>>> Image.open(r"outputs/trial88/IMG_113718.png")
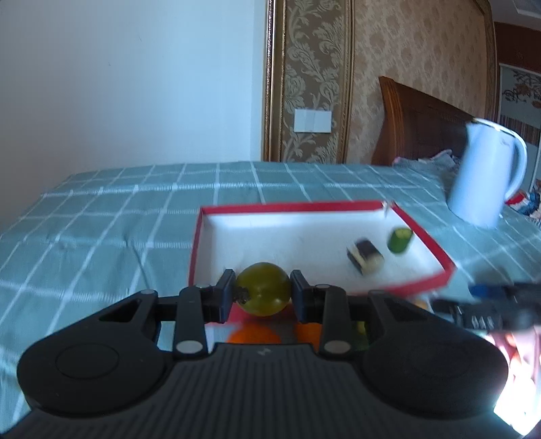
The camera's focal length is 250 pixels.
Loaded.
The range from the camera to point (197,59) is 73 cm.
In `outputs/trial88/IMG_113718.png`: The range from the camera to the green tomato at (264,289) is 13 cm.
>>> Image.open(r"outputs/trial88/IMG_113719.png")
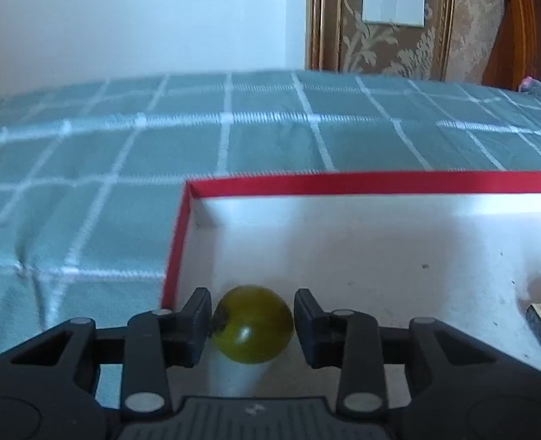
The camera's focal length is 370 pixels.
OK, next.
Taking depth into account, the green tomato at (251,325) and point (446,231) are 16 cm apart.
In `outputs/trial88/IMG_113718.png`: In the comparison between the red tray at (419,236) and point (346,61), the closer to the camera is the red tray at (419,236).
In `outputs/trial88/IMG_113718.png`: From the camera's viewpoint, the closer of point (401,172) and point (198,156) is point (401,172).
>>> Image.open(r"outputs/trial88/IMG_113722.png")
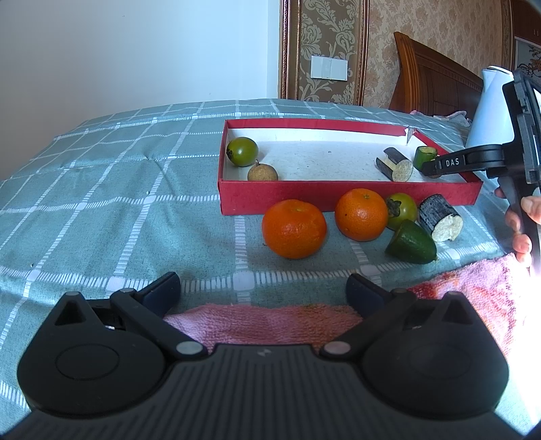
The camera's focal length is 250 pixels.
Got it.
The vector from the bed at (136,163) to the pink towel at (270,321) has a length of 29 cm.
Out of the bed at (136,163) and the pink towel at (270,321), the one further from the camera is the bed.
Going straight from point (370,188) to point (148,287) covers 18 cm.
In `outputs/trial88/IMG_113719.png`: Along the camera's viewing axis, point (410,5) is 69 cm out.
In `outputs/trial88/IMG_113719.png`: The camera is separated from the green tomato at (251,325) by 13 cm.
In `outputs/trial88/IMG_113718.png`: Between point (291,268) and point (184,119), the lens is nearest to point (291,268).
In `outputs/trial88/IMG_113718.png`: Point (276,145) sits 89 cm from the camera.
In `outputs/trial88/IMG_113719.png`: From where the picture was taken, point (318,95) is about 43 cm away.
